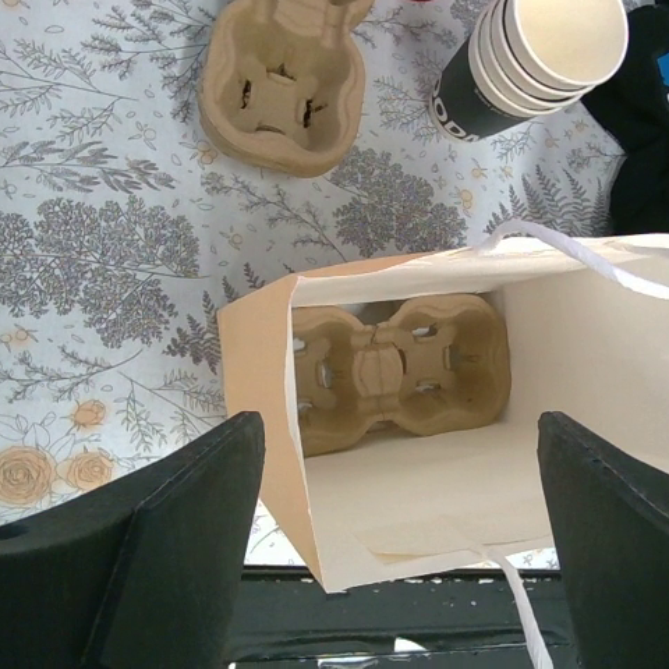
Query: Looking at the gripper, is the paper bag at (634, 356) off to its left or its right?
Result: Right.
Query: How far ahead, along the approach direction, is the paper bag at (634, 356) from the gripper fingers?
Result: 0.137 m.
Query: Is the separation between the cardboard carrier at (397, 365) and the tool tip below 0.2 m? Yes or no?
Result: No.
